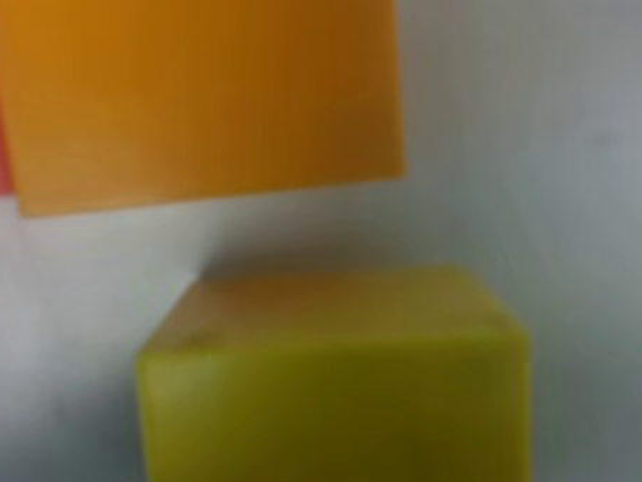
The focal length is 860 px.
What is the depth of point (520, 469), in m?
0.09
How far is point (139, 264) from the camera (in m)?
0.13
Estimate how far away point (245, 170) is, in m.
0.09
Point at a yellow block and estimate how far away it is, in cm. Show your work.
Pixel: (338, 469)
Endpoints: (147, 476), (529, 472)
Apparent span = sqrt((529 - 147)^2 + (476 - 472)^2) = 382 px
Actual span: about 4.0 cm
Distance from the camera = focal length * actual span / apparent span = 860 * 4.0 / 382 = 9.0 cm
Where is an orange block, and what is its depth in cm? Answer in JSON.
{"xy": [196, 92], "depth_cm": 8.9}
